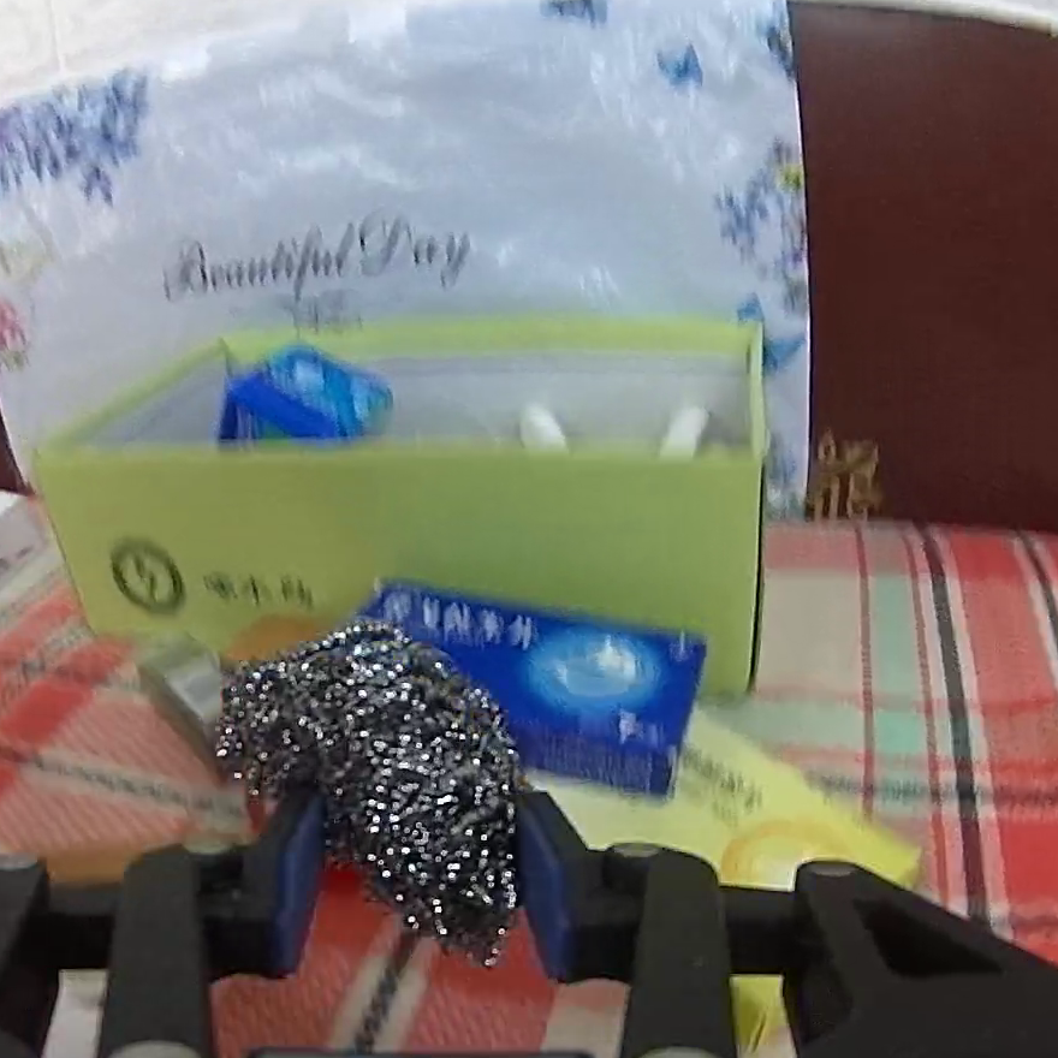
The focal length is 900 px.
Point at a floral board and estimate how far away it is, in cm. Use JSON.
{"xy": [390, 212], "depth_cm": 40.1}
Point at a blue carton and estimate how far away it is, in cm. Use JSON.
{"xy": [558, 687], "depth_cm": 25.2}
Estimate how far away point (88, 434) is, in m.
0.37
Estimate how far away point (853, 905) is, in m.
0.08
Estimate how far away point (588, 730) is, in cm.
23.7
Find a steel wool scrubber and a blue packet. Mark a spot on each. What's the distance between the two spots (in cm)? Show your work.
Steel wool scrubber: pixel (384, 765), depth ≈ 13.8 cm
Blue packet: pixel (305, 398), depth ≈ 35.6 cm
Offset in the image plane ≈ 11.4 cm
Depth offset = 35.6 - 13.8 = 21.8 cm
Distance = sqrt(offset in the image plane^2 + depth offset^2) = sqrt(11.4^2 + 21.8^2) = 24.6 cm
